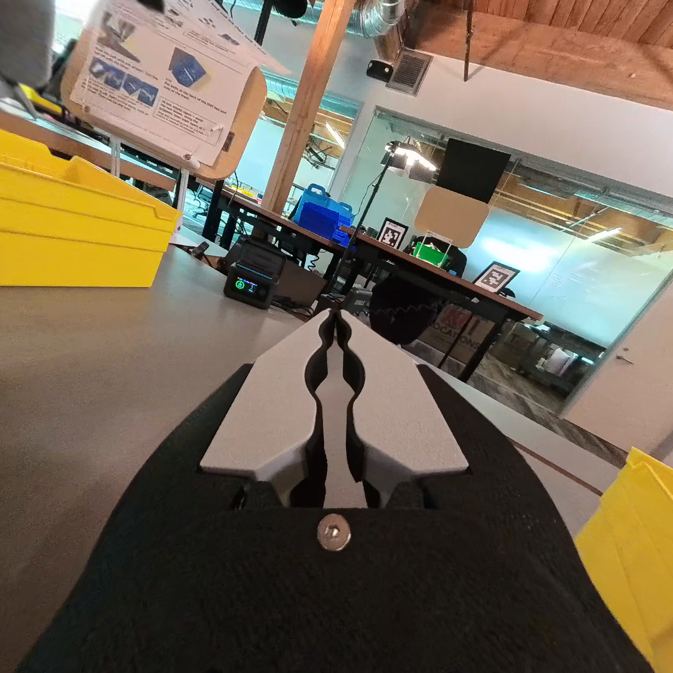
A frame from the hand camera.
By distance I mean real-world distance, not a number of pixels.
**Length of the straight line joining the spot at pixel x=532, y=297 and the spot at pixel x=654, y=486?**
approximately 3.87 meters

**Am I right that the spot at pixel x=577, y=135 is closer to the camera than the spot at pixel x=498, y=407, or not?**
no

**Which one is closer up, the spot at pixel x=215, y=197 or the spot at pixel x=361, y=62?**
the spot at pixel x=215, y=197

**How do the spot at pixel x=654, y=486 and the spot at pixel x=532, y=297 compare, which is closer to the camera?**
the spot at pixel x=654, y=486

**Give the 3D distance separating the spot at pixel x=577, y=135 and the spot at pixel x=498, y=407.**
approximately 3.91 meters

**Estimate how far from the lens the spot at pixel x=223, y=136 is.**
approximately 0.55 meters

